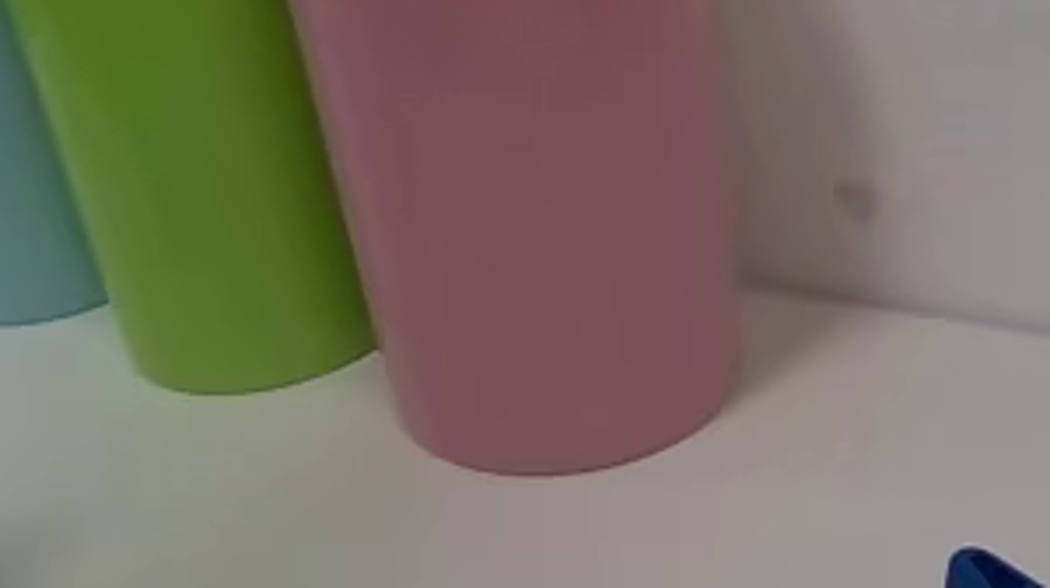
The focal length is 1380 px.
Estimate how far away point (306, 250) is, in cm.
60.4
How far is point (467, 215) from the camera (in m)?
0.48
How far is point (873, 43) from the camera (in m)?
0.55
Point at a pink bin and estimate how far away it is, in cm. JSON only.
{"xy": [519, 85], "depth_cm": 45.4}
